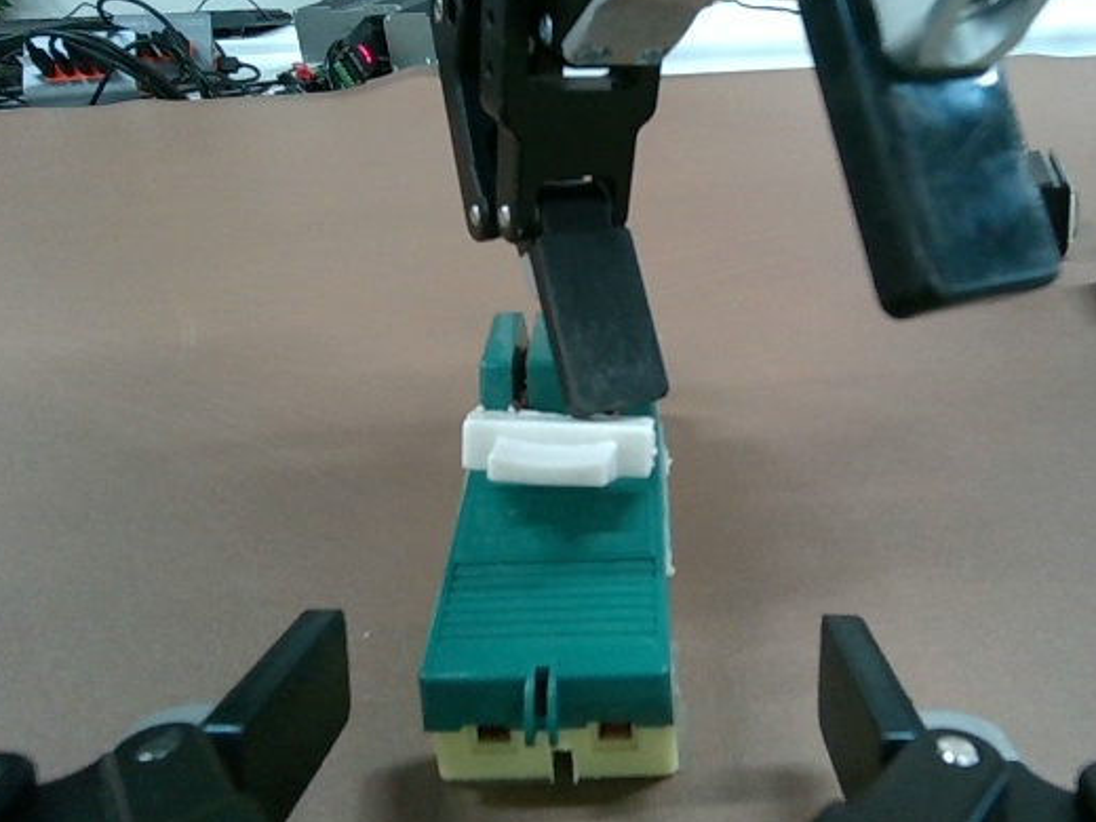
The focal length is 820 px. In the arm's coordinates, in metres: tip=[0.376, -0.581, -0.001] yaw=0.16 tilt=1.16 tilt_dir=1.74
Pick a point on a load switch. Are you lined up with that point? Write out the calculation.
Load switch: at (555, 576)
Spot straight below the gripper: (583, 661)
Gap right in the image ≈ -0.004 m
Gap up in the image ≈ 0.002 m
Image right, in the arm's axes = (cos(yaw), sin(yaw)) = (cos(0.16), sin(0.16)) = (0.987, 0.159)
Image up, in the arm's axes = (-sin(yaw), cos(yaw)) = (-0.159, 0.987)
Move = gap right × image right + gap up × image up = -0.004 × (0.987, 0.159) + 0.002 × (-0.159, 0.987) = (-0.004, 0.001) m
Goal = tip + move = (0.376, -0.581) + (-0.004, 0.001) = (0.372, -0.580) m
Distance to move = √((-0.004)² + 0.001²) = 0.004 m
Lined up (within 0.02 m)? 0.004 < 0.02, so yes
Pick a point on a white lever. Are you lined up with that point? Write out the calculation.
White lever: at (561, 445)
Spot straight below the gripper: (583, 661)
Gap right in the image ≈ -0.004 m
Gap up in the image ≈ 0.025 m
Image right, in the arm's axes = (cos(yaw), sin(yaw)) = (cos(0.16), sin(0.16)) = (0.987, 0.159)
Image up, in the arm's axes = (-sin(yaw), cos(yaw)) = (-0.159, 0.987)
Move = gap right × image right + gap up × image up = -0.004 × (0.987, 0.159) + 0.025 × (-0.159, 0.987) = (-0.008, 0.024) m
Goal = tip + move = (0.376, -0.581) + (-0.008, 0.024) = (0.368, -0.557) m
Distance to move = √((-0.008)² + 0.024²) = 0.025 m
Lined up (within 0.02 m)? 0.025 ≥ 0.02, so no
